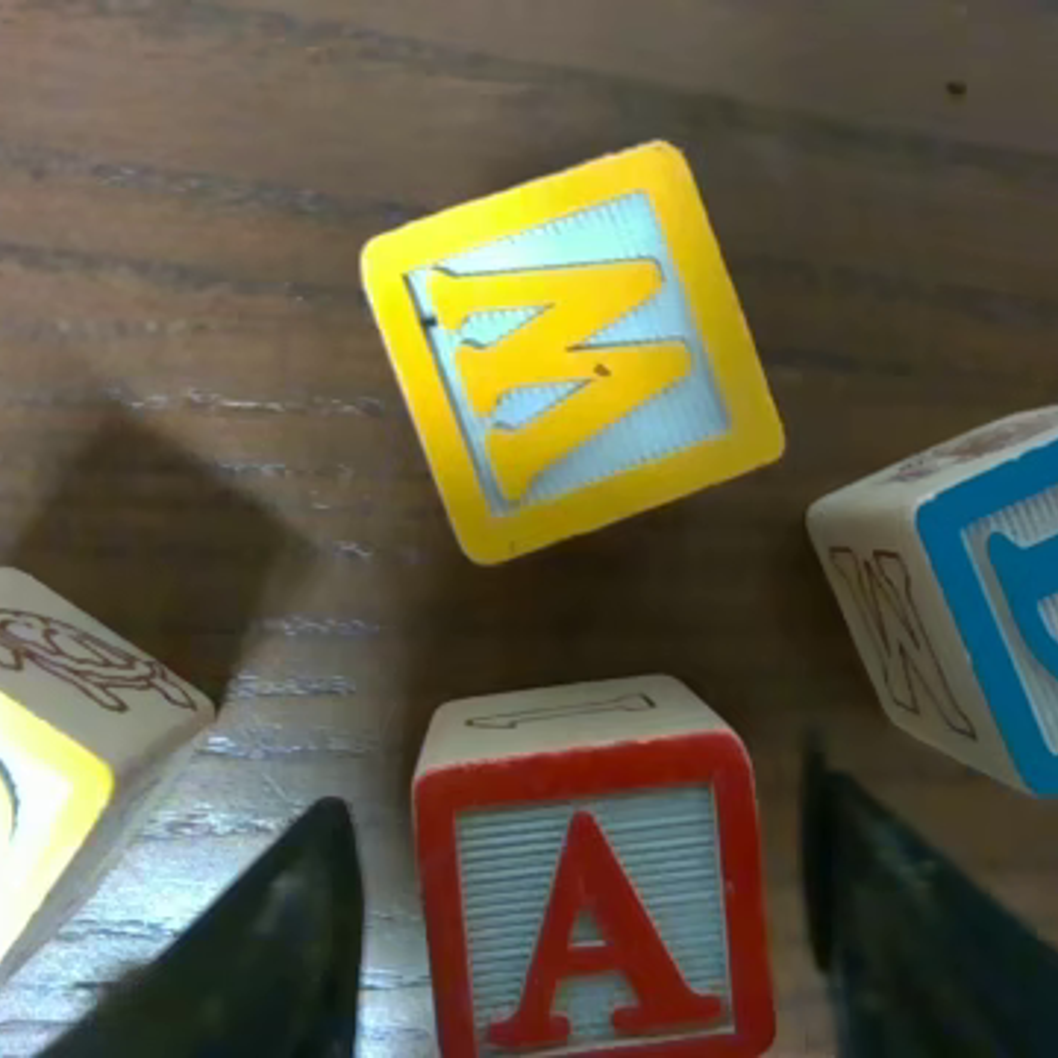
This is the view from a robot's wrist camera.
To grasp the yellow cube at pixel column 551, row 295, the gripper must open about 2.9cm.
